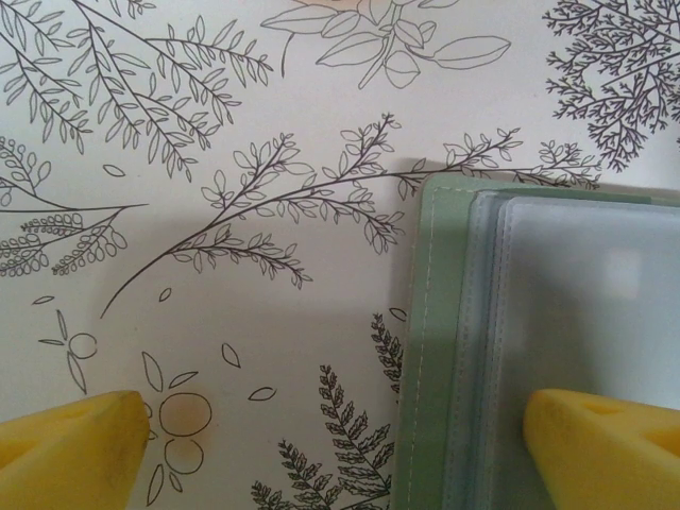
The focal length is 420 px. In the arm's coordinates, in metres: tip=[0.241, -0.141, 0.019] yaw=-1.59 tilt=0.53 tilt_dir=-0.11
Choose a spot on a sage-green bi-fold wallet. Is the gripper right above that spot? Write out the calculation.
Sage-green bi-fold wallet: at (546, 286)
Spot straight below the gripper: (349, 397)
Offset right in the picture ≈ 0.042 m
Offset up in the picture ≈ 0.027 m
Picture right, in the arm's axes = (cos(yaw), sin(yaw)) = (cos(-1.59), sin(-1.59)) = (-0.019, -1.000)
Picture up, in the arm's axes = (-sin(yaw), cos(yaw)) = (1.000, -0.019)
Move = offset right * picture right + offset up * picture up = 0.042 * (-0.019, -1.000) + 0.027 * (1.000, -0.019) = (0.026, -0.043) m
Target = tip + move = (0.241, -0.141) + (0.026, -0.043) = (0.267, -0.184) m
Distance to move = sqrt(0.026^2 + (-0.043)^2) = 0.050 m
Lined up (within 0.02 m)? 0.050 >= 0.02, so no
